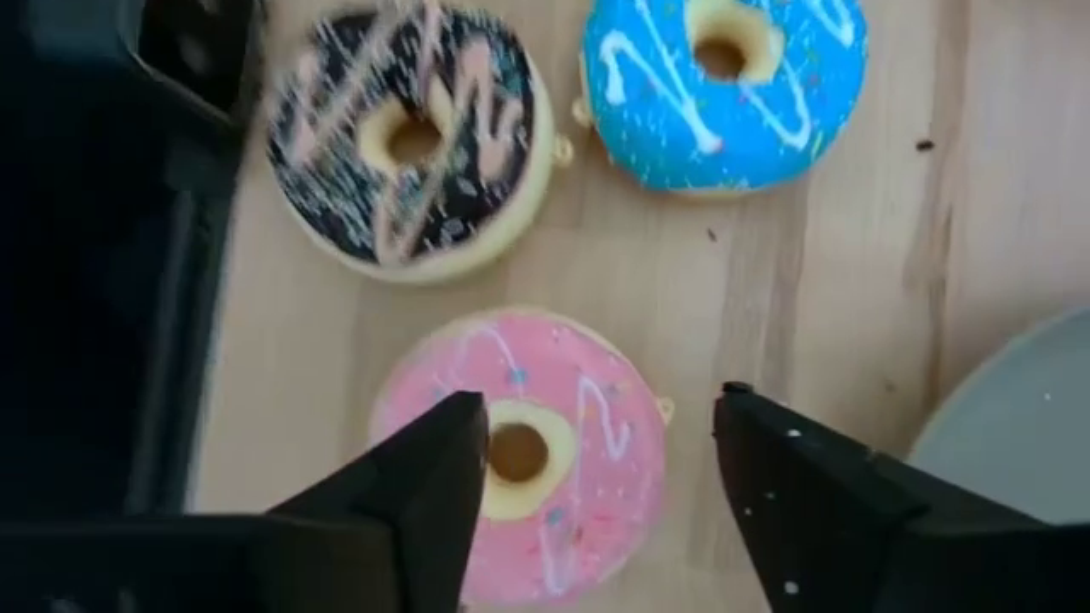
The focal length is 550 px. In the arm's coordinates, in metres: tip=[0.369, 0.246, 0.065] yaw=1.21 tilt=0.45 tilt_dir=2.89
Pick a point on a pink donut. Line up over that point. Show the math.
Pink donut: pixel (520, 450)
Spot straight below the gripper: (595, 392)
Gap right in the image: about -0.021 m
Gap up in the image: about -0.016 m
Image right, in the arm's axes = (cos(yaw), sin(yaw)) = (cos(1.21), sin(1.21)) = (0.353, 0.936)
Image up, in the arm's axes = (-sin(yaw), cos(yaw)) = (-0.936, 0.353)
Move = gap right * image right + gap up * image up = -0.021 * (0.353, 0.936) + (-0.016) * (-0.936, 0.353) = (0.008, -0.025) m
Target = tip + move = (0.369, 0.246) + (0.008, -0.025) = (0.377, 0.221) m
Distance to move = sqrt(0.008^2 + (-0.025)^2) = 0.026 m
Lined up before the move (within 0.02 m)? 0.026 >= 0.02, so no
